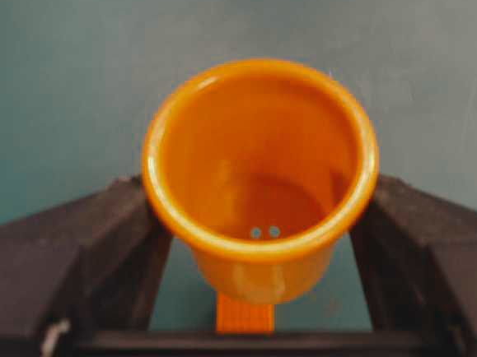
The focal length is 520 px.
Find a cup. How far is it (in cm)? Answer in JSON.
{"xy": [259, 167], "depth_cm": 15.8}
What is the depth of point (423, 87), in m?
0.286
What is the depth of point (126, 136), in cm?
28.3
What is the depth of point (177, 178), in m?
0.135
